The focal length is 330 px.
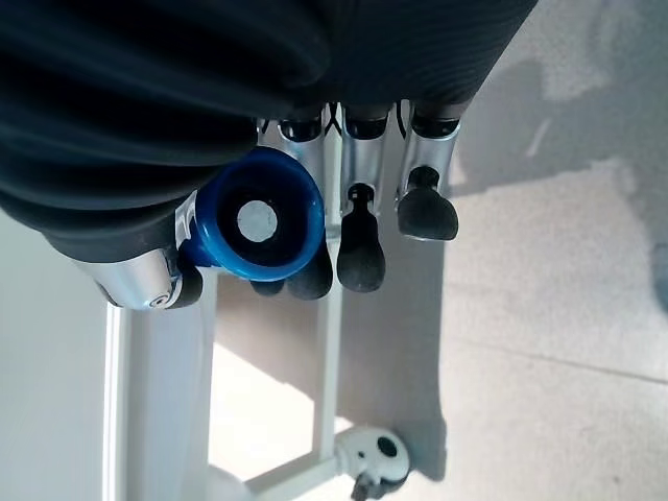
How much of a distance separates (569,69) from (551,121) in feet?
0.250

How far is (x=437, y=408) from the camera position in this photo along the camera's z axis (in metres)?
0.628

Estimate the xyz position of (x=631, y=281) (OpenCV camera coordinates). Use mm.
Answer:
(408, 20, 429)

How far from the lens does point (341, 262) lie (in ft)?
0.405

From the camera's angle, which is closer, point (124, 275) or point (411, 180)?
point (124, 275)

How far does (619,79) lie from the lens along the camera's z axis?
446 mm

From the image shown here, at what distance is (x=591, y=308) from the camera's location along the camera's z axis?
0.461 meters

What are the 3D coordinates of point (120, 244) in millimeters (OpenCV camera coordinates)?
(-48, -5, 81)

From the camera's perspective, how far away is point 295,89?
2.80 inches

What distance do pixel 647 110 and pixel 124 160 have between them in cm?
61.6

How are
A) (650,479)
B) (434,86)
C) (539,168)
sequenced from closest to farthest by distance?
(434,86), (650,479), (539,168)

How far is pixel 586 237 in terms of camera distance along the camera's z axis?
0.469m

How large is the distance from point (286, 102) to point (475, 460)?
0.687 meters

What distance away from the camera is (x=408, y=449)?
2.218ft

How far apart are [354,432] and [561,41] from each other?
78.7 cm

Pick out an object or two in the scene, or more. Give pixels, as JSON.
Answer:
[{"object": "bed caster", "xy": [377, 458]}]

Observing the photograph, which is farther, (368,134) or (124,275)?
(368,134)

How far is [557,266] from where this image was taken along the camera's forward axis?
1.615 ft
